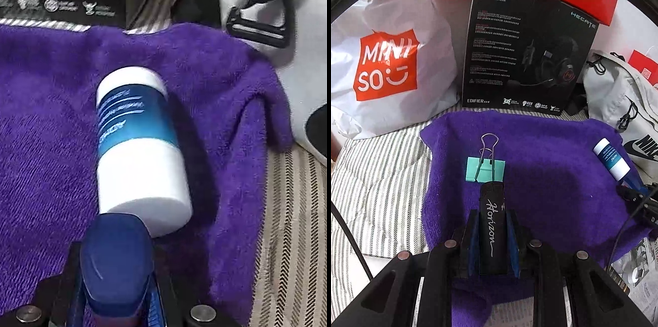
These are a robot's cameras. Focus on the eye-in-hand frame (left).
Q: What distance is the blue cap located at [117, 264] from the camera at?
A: 9.5 centimeters.
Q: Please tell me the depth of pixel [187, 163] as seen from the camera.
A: 16.0 centimeters.
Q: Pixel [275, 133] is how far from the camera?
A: 16.8 centimeters.
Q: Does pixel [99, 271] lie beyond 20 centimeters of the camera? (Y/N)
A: N.
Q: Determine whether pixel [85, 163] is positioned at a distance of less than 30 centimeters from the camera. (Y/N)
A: Y.
